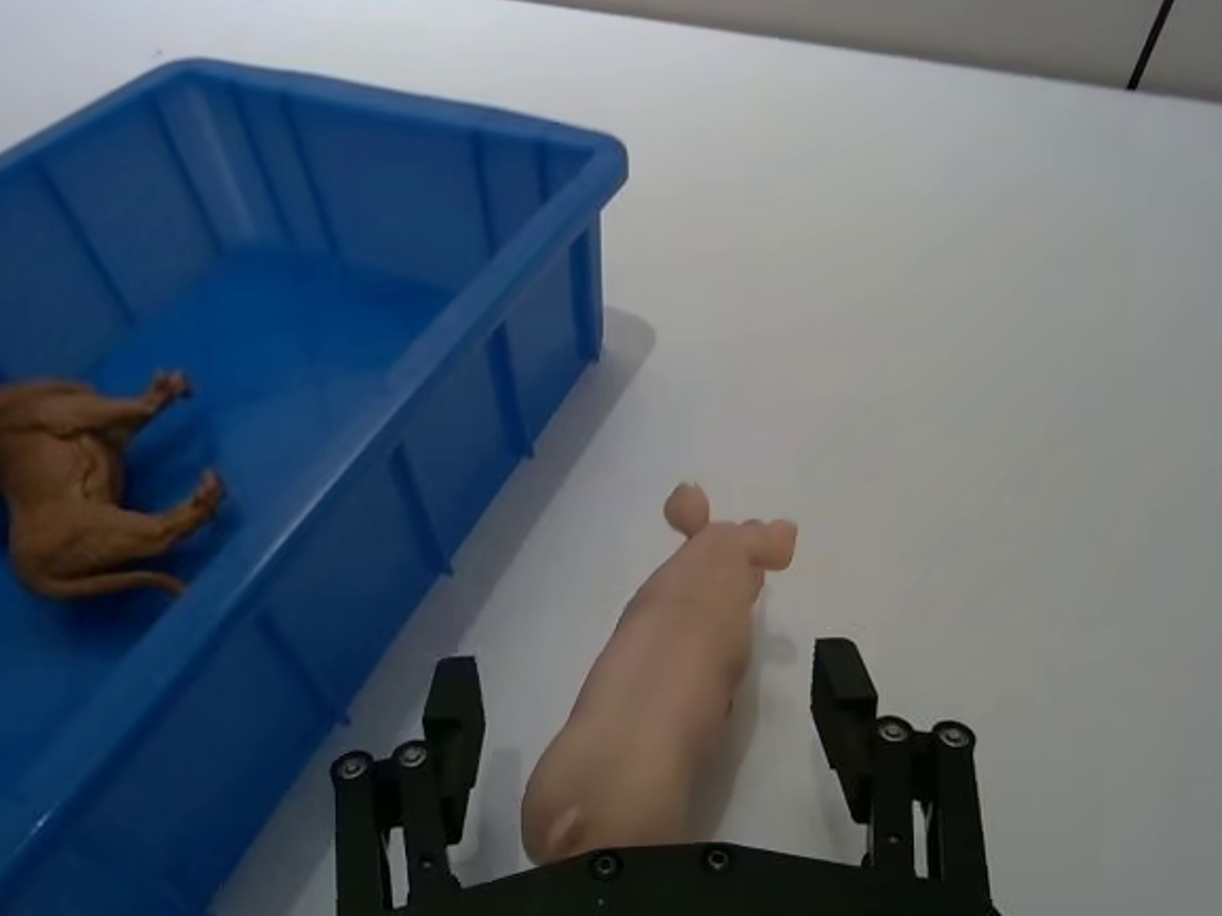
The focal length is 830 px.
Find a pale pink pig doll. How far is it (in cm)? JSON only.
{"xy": [615, 777], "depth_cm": 14.2}
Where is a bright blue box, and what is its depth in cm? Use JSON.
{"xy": [361, 264], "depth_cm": 31.5}
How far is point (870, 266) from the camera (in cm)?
31.9
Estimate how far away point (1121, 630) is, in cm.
21.3
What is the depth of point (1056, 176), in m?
0.359
